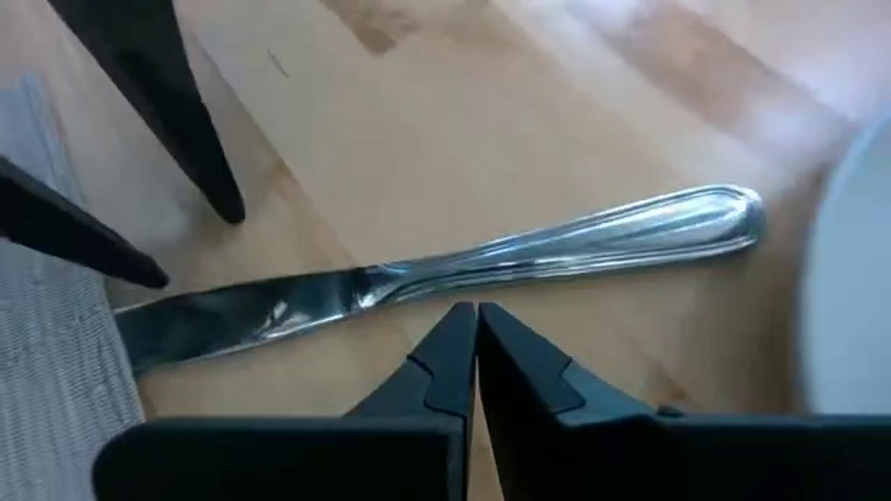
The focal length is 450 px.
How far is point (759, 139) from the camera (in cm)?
15.3
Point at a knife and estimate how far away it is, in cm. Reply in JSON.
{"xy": [460, 272], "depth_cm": 14.2}
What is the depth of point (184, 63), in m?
0.12
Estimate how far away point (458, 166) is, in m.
0.16
